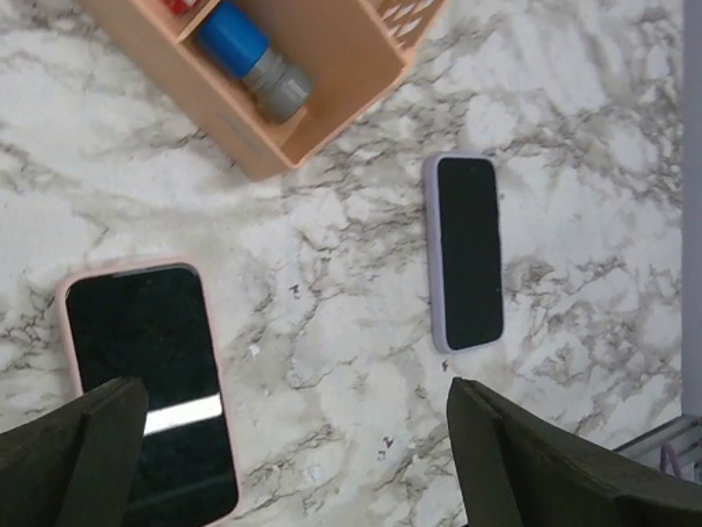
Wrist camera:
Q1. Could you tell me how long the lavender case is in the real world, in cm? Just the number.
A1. 15.1

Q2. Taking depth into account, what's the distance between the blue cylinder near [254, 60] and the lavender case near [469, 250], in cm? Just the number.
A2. 21.7

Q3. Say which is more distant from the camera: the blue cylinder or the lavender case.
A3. lavender case

